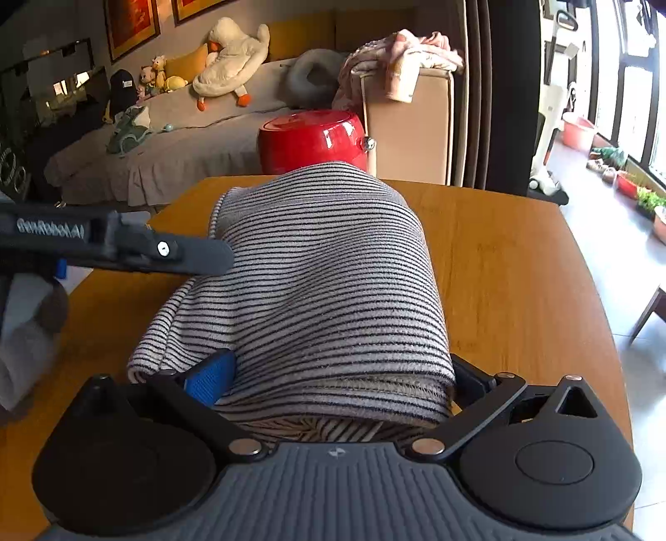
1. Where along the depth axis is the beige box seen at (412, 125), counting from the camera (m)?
0.708
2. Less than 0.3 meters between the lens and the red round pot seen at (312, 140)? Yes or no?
no
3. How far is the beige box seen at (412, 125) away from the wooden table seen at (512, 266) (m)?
0.618
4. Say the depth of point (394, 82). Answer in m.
0.618
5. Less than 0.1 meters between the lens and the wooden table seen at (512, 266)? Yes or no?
no
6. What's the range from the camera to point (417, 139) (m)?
0.730
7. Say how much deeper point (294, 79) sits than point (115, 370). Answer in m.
0.987
